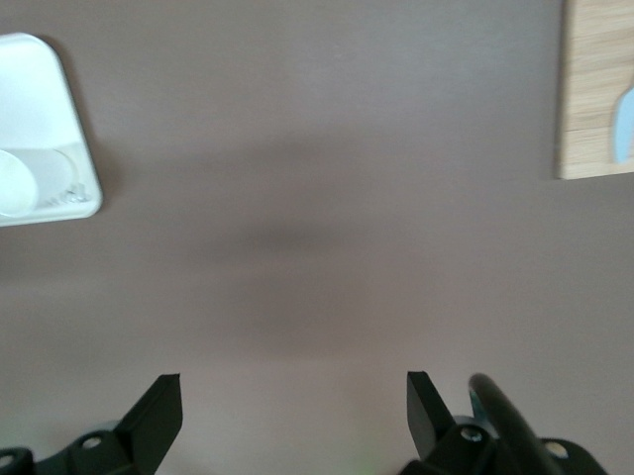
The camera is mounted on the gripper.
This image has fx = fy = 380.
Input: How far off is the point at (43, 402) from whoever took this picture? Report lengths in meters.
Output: ~0.639 meters
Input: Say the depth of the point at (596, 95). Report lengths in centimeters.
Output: ~40.7 centimeters
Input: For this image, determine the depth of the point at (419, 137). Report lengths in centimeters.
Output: ~44.7 centimeters
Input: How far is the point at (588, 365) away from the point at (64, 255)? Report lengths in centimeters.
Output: ~75.3 centimeters
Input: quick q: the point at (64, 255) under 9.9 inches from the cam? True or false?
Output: false
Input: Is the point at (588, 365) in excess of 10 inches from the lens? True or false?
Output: true
